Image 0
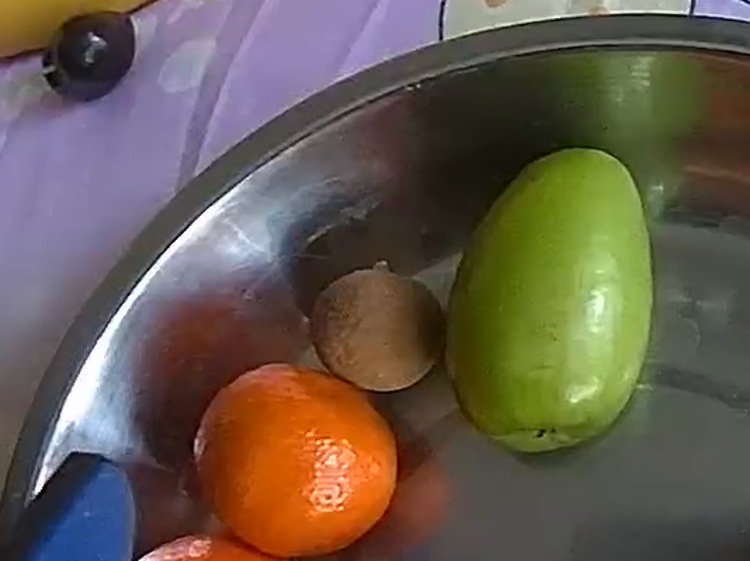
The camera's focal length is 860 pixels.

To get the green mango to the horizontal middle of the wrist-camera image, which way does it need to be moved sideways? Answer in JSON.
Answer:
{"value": "left"}
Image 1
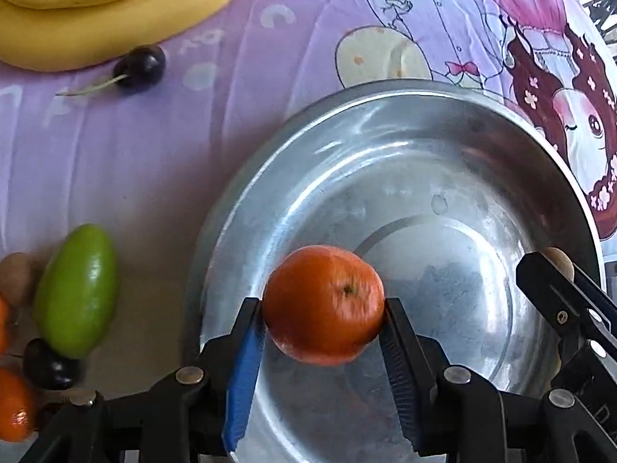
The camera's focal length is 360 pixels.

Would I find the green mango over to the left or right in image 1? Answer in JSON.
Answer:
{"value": "left"}
